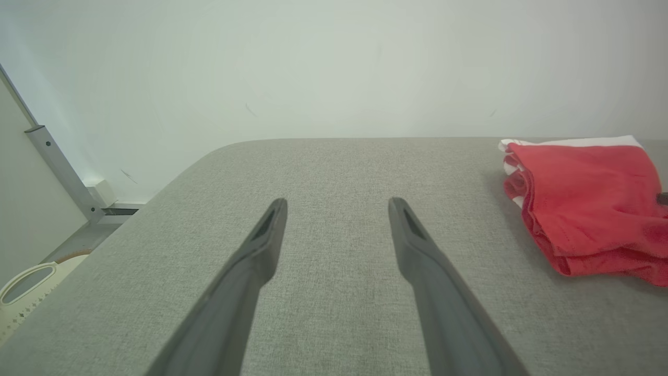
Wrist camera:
Query: Estimate the camera's range to the spot at pixel (342, 203).
[A] 29.3 cm
[B] 49.4 cm
Result: A
Query: How do the spot at pixel (519, 318) and the spot at pixel (289, 174) compare, which is closer to the camera?
[A] the spot at pixel (519, 318)
[B] the spot at pixel (289, 174)
Result: A
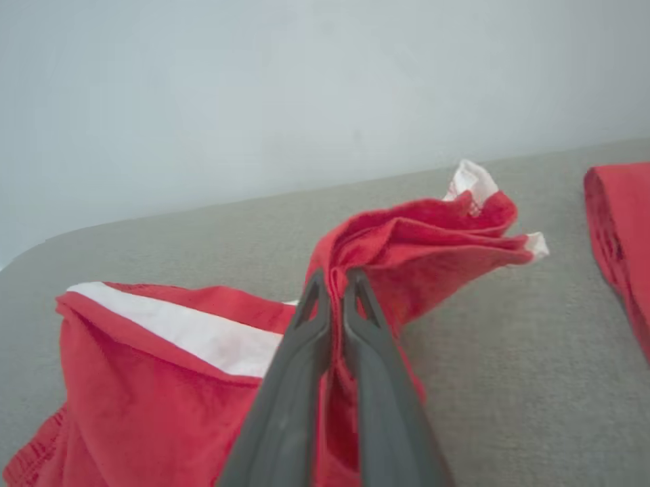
Query: Estimate the camera's range to the spot at pixel (269, 212).
[A] 190.4 cm
[B] 88.3 cm
[C] 40.9 cm
[D] 19.0 cm
Result: C
Query: How do the spot at pixel (362, 67) and the spot at pixel (185, 266) compare, which is closer to the camera?
[A] the spot at pixel (185, 266)
[B] the spot at pixel (362, 67)
Result: A
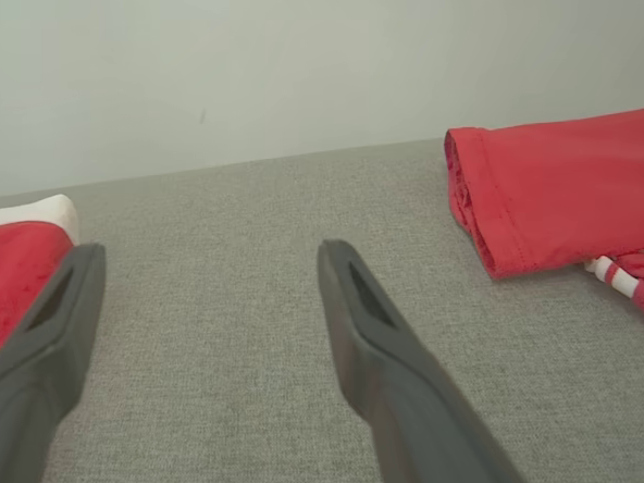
Query: Estimate the camera's range to the spot at pixel (166, 404).
[A] 6.5 cm
[B] 12.2 cm
[C] 3.5 cm
[D] 22.9 cm
Result: D
Query: How do the spot at pixel (283, 33) and the spot at pixel (263, 254) compare, which is closer to the camera?
[A] the spot at pixel (263, 254)
[B] the spot at pixel (283, 33)
Result: A
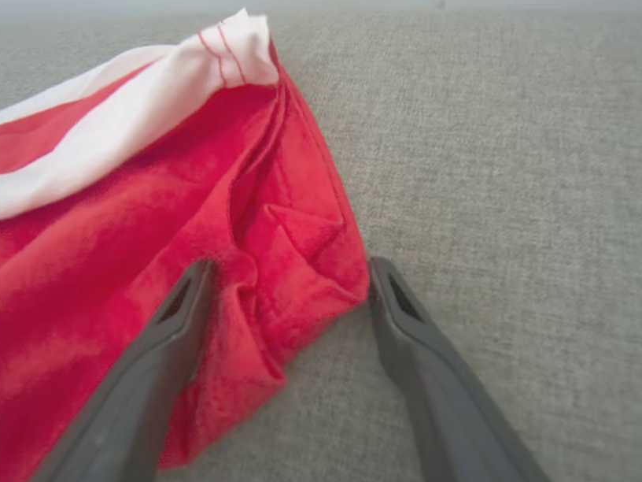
Query: Estimate the camera's range to the spot at pixel (254, 109).
[A] 14.9 cm
[B] 6.9 cm
Result: A
